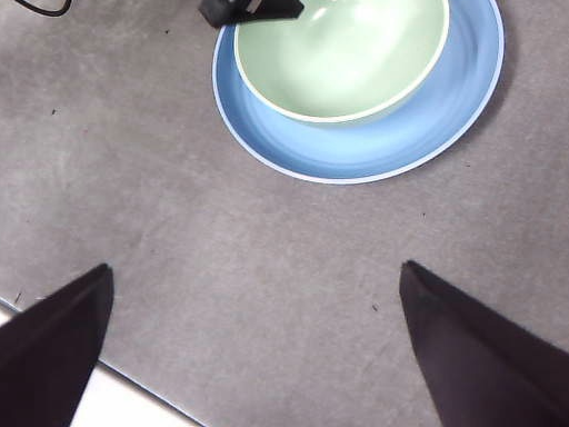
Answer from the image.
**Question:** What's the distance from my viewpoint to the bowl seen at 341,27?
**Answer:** 38.6 centimetres.

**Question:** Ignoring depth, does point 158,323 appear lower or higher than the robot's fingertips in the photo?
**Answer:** Lower.

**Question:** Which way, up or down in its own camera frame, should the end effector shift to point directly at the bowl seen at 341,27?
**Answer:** Up.

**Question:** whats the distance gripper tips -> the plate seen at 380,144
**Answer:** 23.9 centimetres.

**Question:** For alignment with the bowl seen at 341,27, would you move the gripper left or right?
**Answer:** Right.

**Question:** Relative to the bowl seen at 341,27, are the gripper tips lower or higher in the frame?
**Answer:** Lower.

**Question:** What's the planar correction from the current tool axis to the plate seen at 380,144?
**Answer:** Right: 8.4 centimetres, then down: 4.3 centimetres.

